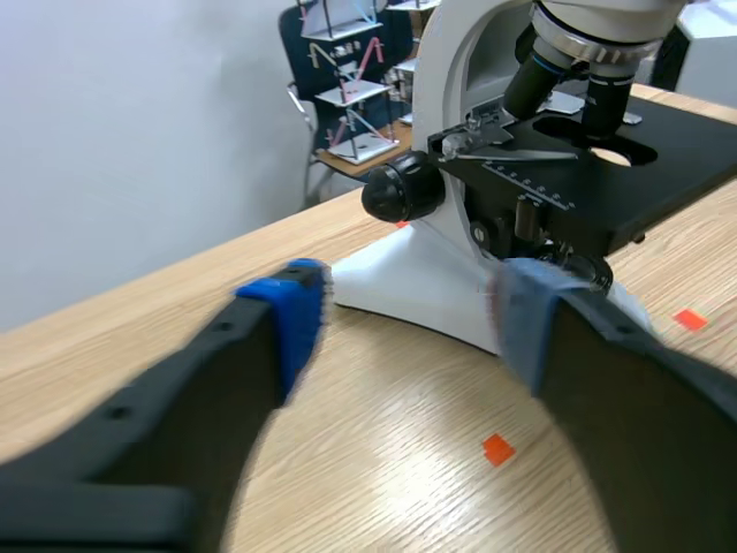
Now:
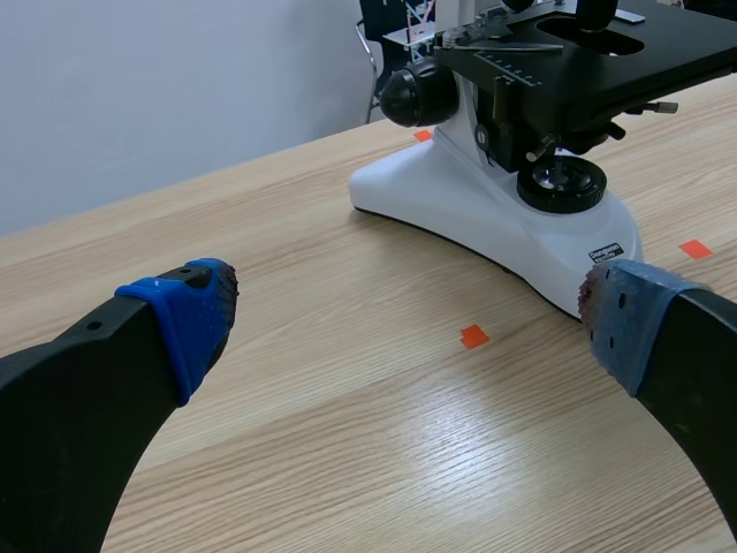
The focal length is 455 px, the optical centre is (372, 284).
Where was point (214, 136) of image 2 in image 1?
[146, 207]
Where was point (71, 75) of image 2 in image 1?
out of view
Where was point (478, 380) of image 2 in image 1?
[516, 505]
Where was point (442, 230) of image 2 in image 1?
[439, 327]
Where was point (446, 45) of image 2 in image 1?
[446, 153]
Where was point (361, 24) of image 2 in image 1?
[292, 86]
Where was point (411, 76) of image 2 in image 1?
[395, 172]
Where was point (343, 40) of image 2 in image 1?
[272, 98]
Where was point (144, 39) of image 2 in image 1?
[62, 113]
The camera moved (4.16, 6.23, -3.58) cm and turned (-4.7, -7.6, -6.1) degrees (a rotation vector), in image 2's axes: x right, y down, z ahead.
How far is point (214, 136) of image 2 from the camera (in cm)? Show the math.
Same point in image 1: (146, 207)
Lens distortion: small
With the camera's turn undone = (146, 207) rotated by (4.7, 7.6, 6.1) degrees = (224, 153)
Disparity in y = 153 − 136 = 17 px
Pixels from centre = 153 − 284 = -131 px
Depth = (focal length × move down − pixels from centre × move ahead) ÷ disparity = (455 × 6.23 − (-131) × (-3.58)) ÷ 17 = (2834.65 − 468.98) ÷ 17 = 2365.67 ÷ 17 = 139.2 cm
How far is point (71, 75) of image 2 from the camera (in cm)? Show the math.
Same point in image 1: out of view, so can't triangulate
Depth ≈ 113.0 cm
